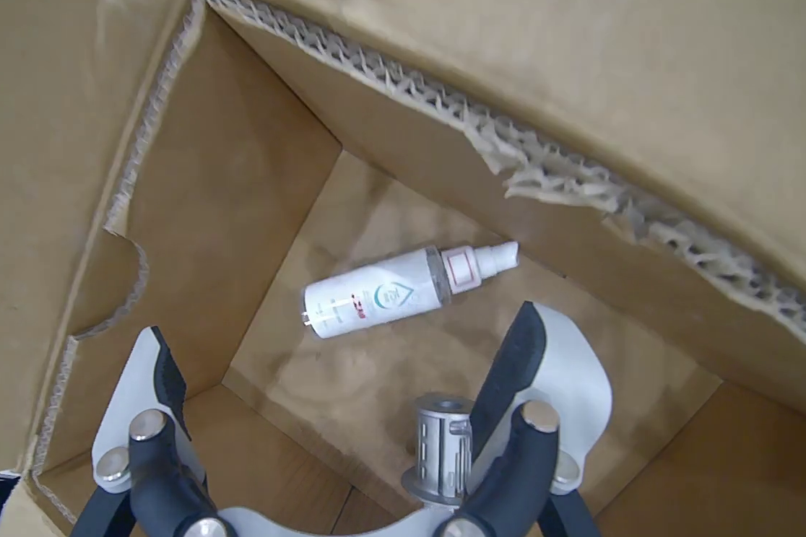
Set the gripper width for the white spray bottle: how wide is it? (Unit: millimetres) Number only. 38
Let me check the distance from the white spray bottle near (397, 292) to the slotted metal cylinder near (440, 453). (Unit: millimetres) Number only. 99
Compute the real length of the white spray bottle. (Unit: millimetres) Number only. 140
